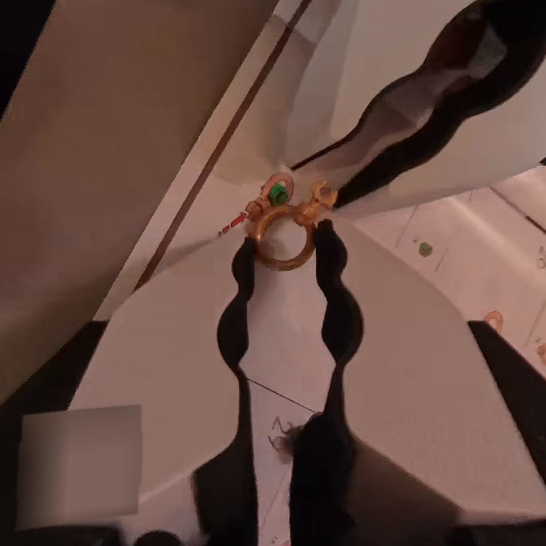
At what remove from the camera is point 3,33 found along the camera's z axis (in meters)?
0.258

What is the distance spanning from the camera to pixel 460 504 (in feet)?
0.206

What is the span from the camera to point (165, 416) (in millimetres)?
76

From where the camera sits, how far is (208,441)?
0.236ft

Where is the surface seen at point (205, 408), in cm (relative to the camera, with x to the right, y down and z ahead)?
(-1.0, 2.1, 7.7)

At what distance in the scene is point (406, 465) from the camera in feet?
0.221

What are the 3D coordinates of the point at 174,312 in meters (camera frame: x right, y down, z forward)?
(-0.018, 0.008, 0.096)

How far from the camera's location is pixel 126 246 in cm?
13.6

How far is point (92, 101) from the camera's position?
0.444 ft

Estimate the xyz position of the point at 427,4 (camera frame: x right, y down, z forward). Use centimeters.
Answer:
(3.4, -5.9, 11.1)

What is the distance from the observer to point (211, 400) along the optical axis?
78 millimetres

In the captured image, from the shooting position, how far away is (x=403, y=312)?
95 millimetres
